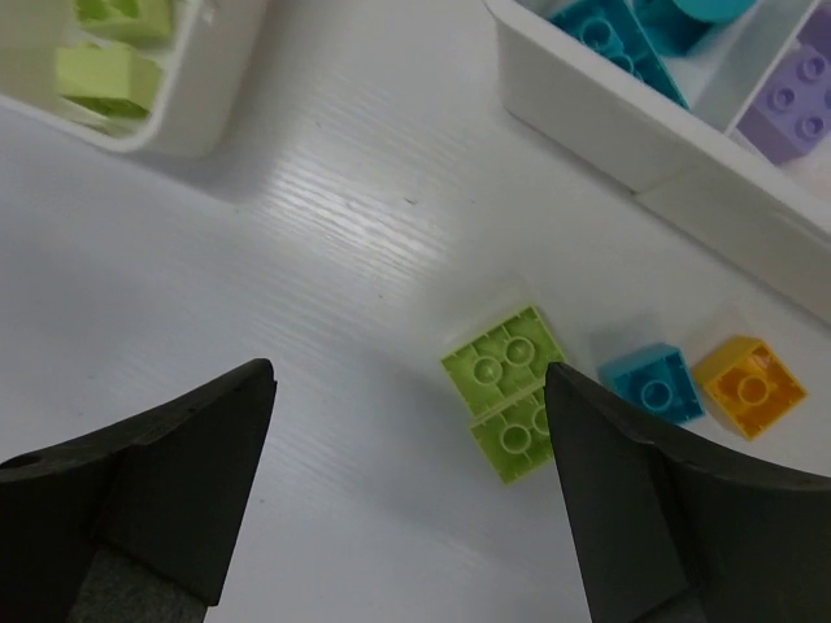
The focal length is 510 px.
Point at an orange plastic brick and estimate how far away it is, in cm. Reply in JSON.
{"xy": [743, 375], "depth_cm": 21.5}
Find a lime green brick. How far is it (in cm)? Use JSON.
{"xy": [512, 435], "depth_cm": 22.1}
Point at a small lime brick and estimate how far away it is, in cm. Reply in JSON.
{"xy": [108, 81], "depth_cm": 20.4}
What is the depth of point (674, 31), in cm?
20.6
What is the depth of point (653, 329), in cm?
23.4
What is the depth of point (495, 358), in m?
0.217
